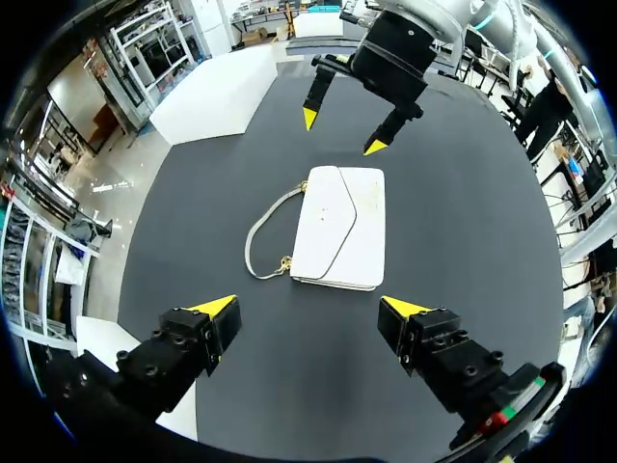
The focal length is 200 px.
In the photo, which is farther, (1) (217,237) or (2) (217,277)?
(1) (217,237)

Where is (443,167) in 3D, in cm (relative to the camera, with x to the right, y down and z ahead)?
(32.8, -15.1, 39.7)

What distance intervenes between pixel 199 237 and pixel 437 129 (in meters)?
0.679

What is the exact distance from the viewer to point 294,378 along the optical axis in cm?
27.0

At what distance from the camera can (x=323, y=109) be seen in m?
0.509

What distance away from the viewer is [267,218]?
0.389 m

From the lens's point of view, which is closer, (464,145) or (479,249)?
(479,249)

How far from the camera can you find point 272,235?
1.228 feet

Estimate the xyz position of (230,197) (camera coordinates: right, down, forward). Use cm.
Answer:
(-16.9, -7.1, 42.0)

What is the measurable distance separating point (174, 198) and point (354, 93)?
0.620 m

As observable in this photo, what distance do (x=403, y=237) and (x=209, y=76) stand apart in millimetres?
685

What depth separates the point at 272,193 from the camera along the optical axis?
41.1 centimetres

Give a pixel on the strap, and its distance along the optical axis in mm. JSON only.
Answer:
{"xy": [249, 243], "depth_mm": 371}

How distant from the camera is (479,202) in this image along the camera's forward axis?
13.85 inches

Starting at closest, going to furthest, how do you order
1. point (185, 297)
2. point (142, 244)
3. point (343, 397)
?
point (343, 397) → point (185, 297) → point (142, 244)

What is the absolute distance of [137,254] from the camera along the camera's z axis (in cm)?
39.7

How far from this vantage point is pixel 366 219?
0.304 m

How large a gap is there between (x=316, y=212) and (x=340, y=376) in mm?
272
